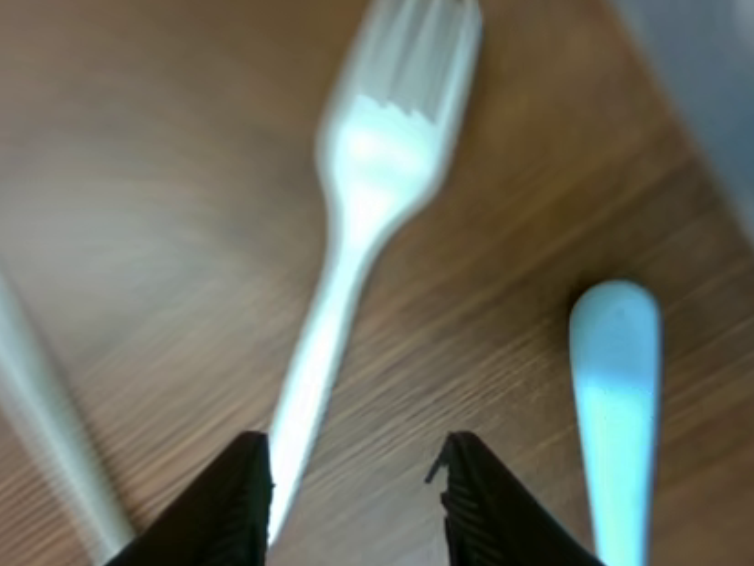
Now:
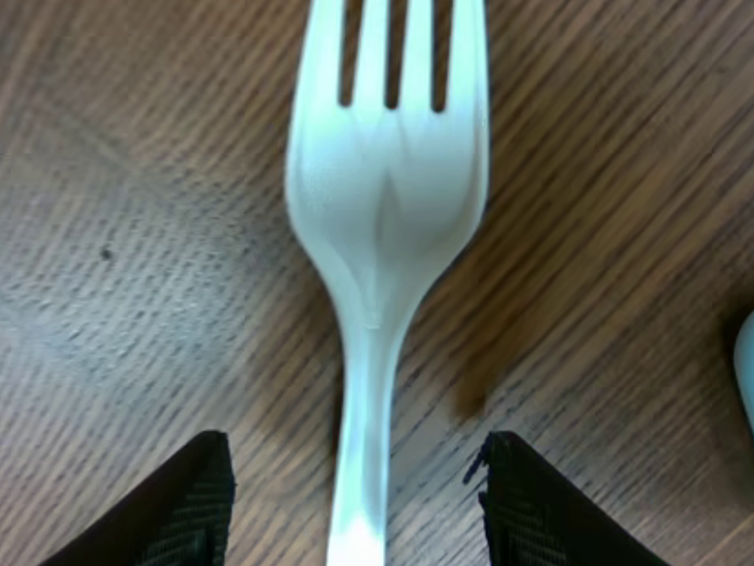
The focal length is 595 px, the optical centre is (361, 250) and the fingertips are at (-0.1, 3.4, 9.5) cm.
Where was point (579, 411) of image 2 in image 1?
[470, 332]
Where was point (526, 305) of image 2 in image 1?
[452, 255]
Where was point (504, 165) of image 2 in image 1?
[460, 166]
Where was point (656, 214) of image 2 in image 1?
[543, 217]
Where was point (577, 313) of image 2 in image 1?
[482, 267]
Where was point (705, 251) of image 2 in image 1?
[568, 249]
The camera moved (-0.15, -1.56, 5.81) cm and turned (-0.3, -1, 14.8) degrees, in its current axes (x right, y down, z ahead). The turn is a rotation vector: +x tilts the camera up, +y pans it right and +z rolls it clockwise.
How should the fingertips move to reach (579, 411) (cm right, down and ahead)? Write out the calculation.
Match in image 1: (470, 332)
Lens distortion: small
Corrected for the turn = (470, 332) rotated by (0.3, 1, -14.8) degrees = (498, 297)
Parallax in y = 297 − 411 = -114 px
Pixels from centre = 297 − 250 = 47 px
Depth = (focal length × move down − pixels from centre × move ahead) ÷ parallax = (595 × (-1.56) − 47 × 5.81) ÷ (-114) = (-928.2 − 273.07) ÷ (-114) = -1201.27 ÷ (-114) = 10.5 cm
Right of the camera = (x − centre x) × depth ÷ focal length = (579 − 361) × 10.5 ÷ 595 = 3.8 cm
Down from the camera = (y − centre y) × depth ÷ focal length = (411 − 250) × 10.5 ÷ 595 = 2.8 cm
From the fingertips = (right, down, depth) − fingertips = (3.8, 2.8, 10.5) − (-0.1, 3.4, 9.5) = (3.9, -0.6, 1.0) cm
If I closed now, would that point be between the fingertips? maybe
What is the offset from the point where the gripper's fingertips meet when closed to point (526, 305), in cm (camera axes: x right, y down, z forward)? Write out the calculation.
Match in image 1: (452, 255)
Lens distortion: small
Corrected for the turn = (452, 255) rotated by (0.3, 1, -14.8) degrees = (460, 227)
Parallax in y = 227 − 305 = -78 px
Pixels from centre = 227 − 250 = -23 px
Depth = (focal length × move down − pixels from centre × move ahead) ÷ parallax = (595 × (-1.56) − (-23) × 5.81) ÷ (-78) = (-928.2 − (-133.63)) ÷ (-78) = -794.57 ÷ (-78) = 10.2 cm
Right of the camera = (x − centre x) × depth ÷ focal length = (526 − 361) × 10.2 ÷ 595 = 2.8 cm
Down from the camera = (y − centre y) × depth ÷ focal length = (305 − 250) × 10.2 ÷ 595 = 0.9 cm
From the fingertips = (right, down, depth) − fingertips = (2.8, 0.9, 10.2) − (-0.1, 3.4, 9.5) = (2.9, -2.5, 0.7) cm
If I closed now, would that point be between the fingertips? no
